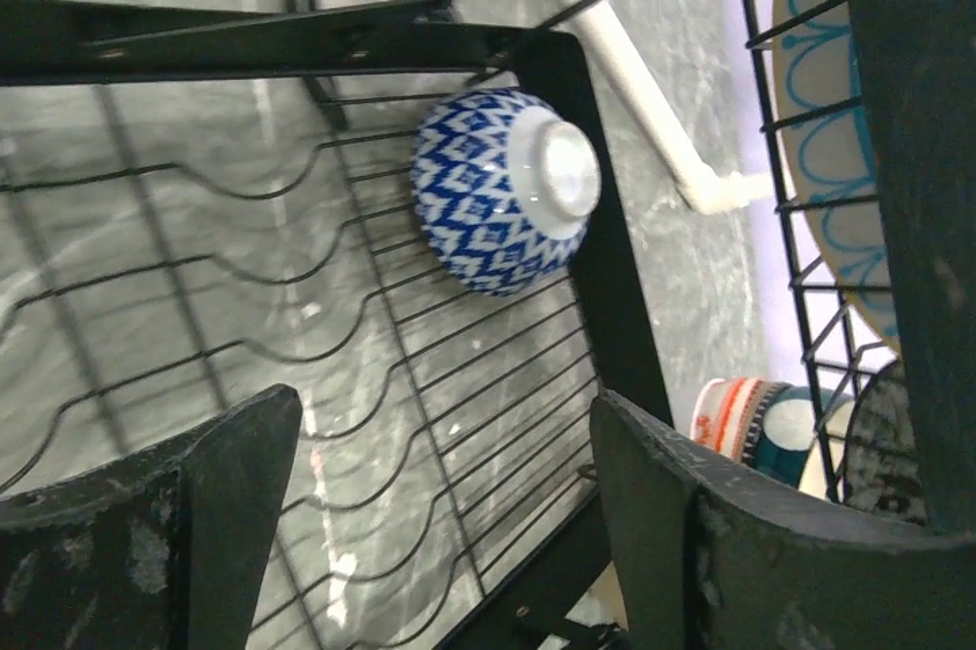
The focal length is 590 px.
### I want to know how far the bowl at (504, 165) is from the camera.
0.280 metres

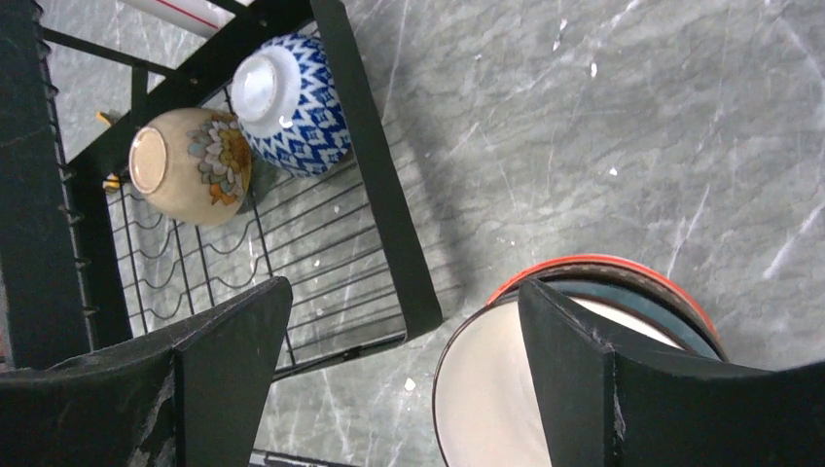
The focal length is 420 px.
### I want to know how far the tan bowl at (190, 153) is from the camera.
0.354 metres

